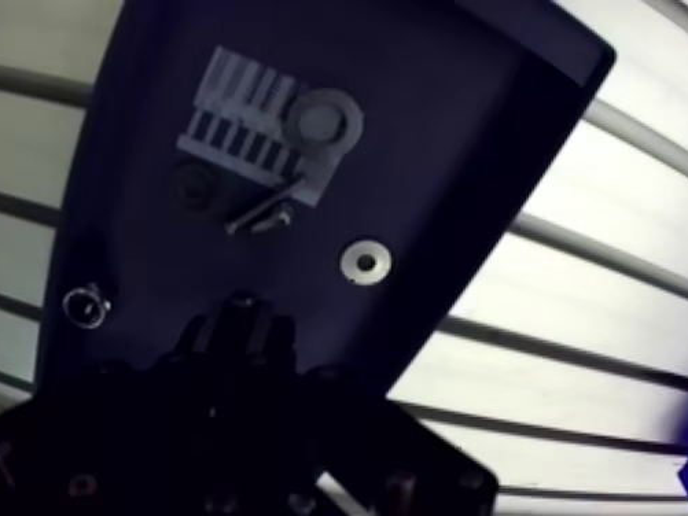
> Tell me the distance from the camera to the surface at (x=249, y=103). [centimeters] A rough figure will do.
The distance from the camera to the surface at (x=249, y=103) comes out to 16 cm.
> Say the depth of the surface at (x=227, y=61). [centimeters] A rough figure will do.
Measured from the camera, the surface at (x=227, y=61) is 15 cm away.
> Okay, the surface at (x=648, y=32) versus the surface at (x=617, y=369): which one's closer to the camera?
Between the surface at (x=648, y=32) and the surface at (x=617, y=369), the lens is nearest to the surface at (x=648, y=32).
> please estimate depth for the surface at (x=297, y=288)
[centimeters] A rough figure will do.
The camera sees the surface at (x=297, y=288) at a depth of 19 cm.
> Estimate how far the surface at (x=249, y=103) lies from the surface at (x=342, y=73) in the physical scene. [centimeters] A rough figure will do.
As the crow flies, the surface at (x=342, y=73) to the surface at (x=249, y=103) is 3 cm.
